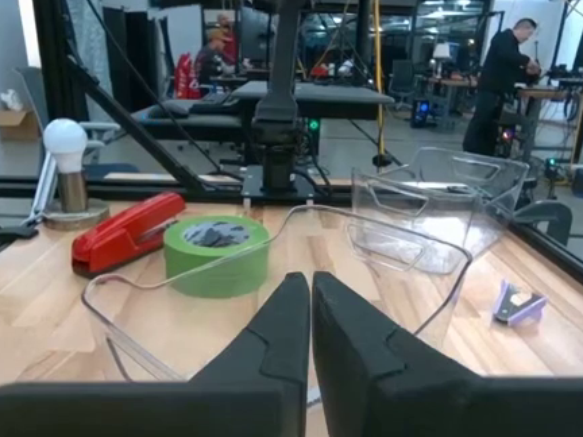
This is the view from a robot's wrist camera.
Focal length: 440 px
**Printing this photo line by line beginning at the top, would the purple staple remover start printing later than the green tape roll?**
yes

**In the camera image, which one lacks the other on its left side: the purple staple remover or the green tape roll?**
the green tape roll

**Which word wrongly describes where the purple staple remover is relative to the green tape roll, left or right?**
left

